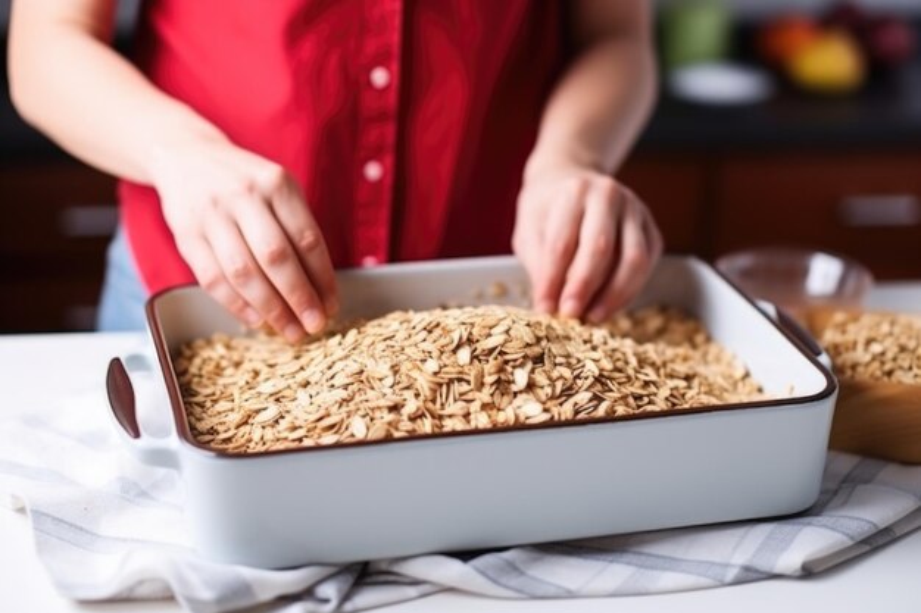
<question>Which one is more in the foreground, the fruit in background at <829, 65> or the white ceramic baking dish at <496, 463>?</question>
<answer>the white ceramic baking dish</answer>
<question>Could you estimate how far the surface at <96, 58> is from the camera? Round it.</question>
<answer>roughly 128cm</answer>
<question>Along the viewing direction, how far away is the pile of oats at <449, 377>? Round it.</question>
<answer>roughly 108cm</answer>
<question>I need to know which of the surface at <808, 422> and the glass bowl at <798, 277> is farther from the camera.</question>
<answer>the glass bowl at <798, 277></answer>
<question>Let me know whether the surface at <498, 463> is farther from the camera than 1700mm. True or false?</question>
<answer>false</answer>
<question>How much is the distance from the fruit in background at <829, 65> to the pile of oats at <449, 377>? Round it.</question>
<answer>roughly 131cm</answer>
